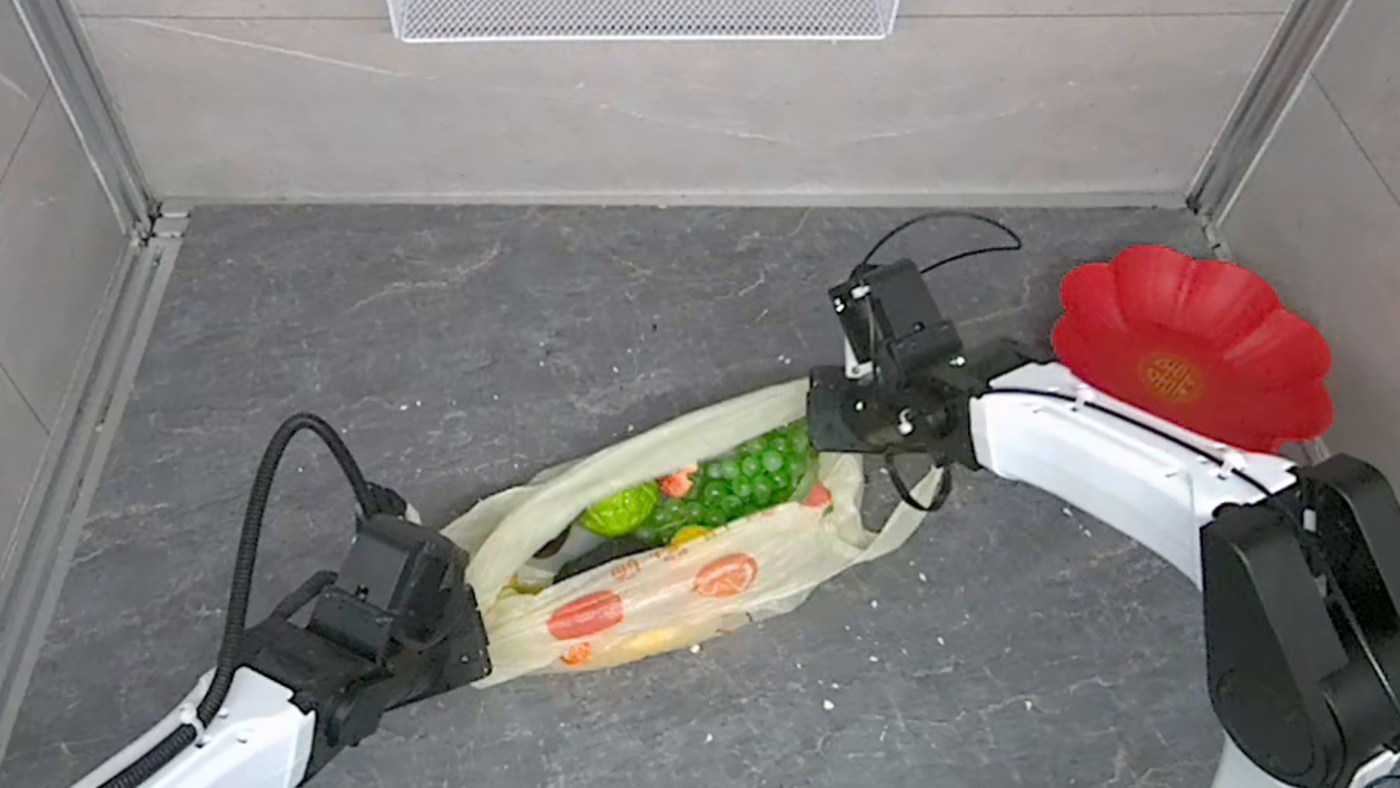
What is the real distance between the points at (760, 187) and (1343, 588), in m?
0.789
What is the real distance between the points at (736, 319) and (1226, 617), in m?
0.656
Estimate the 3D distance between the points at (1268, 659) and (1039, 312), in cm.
68.4
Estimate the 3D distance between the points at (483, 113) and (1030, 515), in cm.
66.2
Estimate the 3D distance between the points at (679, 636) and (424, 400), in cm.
34.1
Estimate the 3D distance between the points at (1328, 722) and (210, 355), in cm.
95.4
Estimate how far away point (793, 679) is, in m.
0.899
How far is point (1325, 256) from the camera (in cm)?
108.5
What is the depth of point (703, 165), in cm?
123.2
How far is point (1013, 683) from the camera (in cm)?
89.7
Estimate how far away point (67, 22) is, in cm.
106.7
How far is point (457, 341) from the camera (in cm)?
111.4
